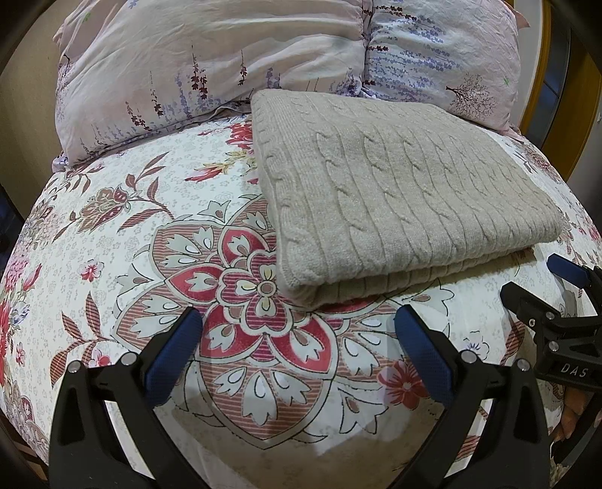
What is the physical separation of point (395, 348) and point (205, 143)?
0.25 meters

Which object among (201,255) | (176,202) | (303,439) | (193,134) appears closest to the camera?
(303,439)

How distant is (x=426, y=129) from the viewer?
138 millimetres

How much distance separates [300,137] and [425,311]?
0.12m

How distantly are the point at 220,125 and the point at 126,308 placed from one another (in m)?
0.23

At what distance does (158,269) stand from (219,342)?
2.58 inches

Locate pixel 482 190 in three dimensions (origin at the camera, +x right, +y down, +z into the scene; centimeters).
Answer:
(12.9, -3.9, 12.2)

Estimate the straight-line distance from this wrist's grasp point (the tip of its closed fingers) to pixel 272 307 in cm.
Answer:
2.0

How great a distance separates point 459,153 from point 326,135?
0.11 m

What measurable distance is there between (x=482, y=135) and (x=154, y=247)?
1.039 feet

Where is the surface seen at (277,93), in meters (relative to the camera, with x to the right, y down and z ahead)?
(-0.022, -0.152, 0.194)

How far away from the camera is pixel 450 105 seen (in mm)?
298

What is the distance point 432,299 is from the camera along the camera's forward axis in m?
0.12

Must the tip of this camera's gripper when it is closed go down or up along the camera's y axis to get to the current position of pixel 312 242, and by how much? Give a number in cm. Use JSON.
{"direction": "up", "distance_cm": 3.6}

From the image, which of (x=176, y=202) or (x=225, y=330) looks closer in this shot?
(x=225, y=330)

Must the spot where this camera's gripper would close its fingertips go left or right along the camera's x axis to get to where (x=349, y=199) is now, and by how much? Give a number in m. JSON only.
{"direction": "right", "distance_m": 0.024}

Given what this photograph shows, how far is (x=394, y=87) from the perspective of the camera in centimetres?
28.1

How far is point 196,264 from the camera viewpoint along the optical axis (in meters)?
0.13

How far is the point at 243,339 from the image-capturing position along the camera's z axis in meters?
0.11

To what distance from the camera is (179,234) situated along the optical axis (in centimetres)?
14.6

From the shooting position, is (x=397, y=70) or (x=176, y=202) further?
(x=397, y=70)

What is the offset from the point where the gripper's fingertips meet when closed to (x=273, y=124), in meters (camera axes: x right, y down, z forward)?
(-0.017, -0.115, 0.007)

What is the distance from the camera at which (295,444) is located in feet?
0.25

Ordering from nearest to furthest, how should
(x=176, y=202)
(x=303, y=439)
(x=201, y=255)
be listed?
(x=303, y=439) < (x=201, y=255) < (x=176, y=202)

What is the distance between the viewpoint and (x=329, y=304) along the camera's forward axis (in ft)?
0.39

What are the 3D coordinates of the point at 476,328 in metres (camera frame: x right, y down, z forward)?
(0.105, 0.049, 0.101)
